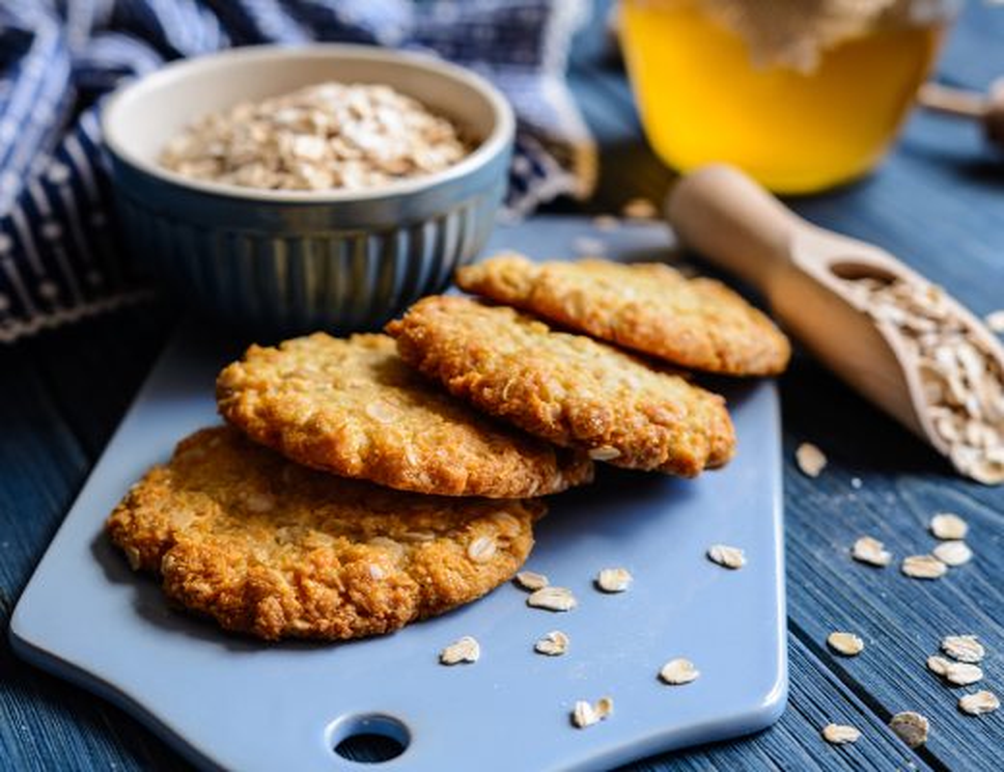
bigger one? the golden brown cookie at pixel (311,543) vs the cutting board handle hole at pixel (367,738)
The golden brown cookie.
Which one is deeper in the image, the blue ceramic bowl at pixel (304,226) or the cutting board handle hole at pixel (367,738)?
The blue ceramic bowl.
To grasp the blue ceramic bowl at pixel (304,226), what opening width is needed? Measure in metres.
~0.089 meters.
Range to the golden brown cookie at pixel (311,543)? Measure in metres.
~0.383 meters.
